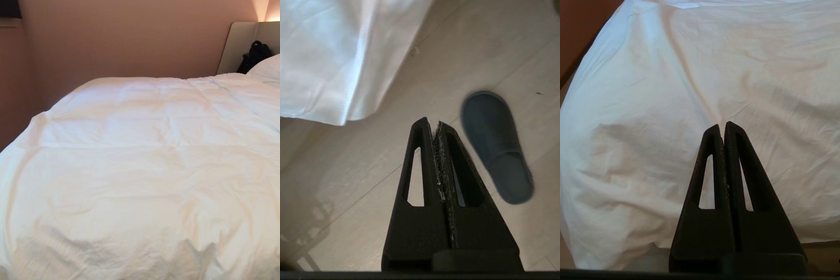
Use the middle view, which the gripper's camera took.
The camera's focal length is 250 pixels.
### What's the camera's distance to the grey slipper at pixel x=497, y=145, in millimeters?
~562 millimeters

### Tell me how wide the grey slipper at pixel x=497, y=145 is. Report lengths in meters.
~0.099 meters

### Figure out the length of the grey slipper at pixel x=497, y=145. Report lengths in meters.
~0.292 meters

